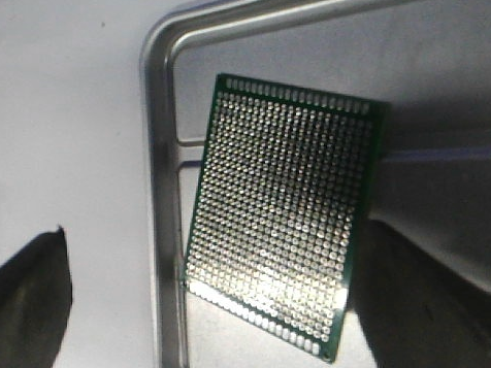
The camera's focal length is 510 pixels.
<question>if the hand moves 2.8 centimetres straight ahead, does it still fall short of the circuit board seen at (292, 152)
Answer yes or no.</question>
<answer>yes</answer>
<question>Advance the TCP 3 centimetres along its approach direction: would it remain short of the silver-grey metal tray seen at (423, 29)? Answer yes or no.</question>
<answer>yes</answer>
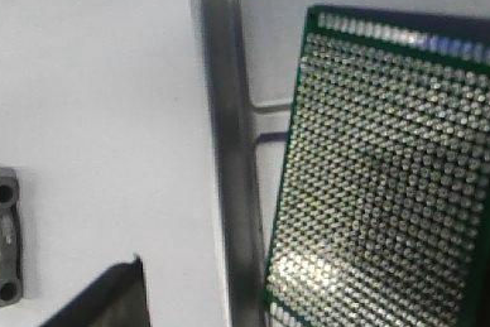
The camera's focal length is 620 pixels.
<question>if the hand moves 1 centimetre straight ahead, does it still fall short of the green perforated circuit board seen at (407, 119)
Answer yes or no.</question>
<answer>yes</answer>
